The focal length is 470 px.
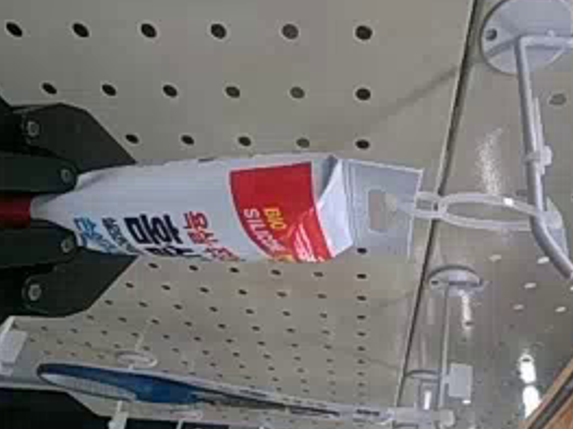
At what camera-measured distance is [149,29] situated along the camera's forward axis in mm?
196

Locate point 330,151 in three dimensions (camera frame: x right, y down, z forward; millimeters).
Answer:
(22, -31, 231)

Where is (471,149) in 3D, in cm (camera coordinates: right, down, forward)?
(8.7, -3.1, 21.4)

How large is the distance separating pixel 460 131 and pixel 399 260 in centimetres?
10.8

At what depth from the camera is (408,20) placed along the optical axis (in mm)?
173

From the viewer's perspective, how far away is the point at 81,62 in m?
0.215

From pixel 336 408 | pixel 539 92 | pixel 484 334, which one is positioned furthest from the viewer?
pixel 484 334

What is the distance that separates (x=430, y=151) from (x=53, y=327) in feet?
1.264

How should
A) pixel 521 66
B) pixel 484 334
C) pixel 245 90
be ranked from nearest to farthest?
pixel 521 66
pixel 245 90
pixel 484 334

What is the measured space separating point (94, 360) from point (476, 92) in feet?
1.515

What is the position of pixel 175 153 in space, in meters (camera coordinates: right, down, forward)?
(-0.056, -0.031, 0.249)

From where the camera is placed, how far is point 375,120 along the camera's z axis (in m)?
0.212

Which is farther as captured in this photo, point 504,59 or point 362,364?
point 362,364

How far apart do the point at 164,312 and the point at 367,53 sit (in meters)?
0.284

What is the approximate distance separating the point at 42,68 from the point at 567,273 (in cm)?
22.3

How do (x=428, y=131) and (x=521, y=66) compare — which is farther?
(x=428, y=131)

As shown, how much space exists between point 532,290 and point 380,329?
12.2 cm

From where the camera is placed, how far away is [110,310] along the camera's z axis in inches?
15.97

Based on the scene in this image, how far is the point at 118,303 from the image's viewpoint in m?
0.394

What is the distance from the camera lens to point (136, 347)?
46.1 centimetres

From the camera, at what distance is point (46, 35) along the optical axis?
207mm

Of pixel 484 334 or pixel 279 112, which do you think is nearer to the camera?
pixel 279 112

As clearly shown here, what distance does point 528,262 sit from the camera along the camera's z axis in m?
0.274
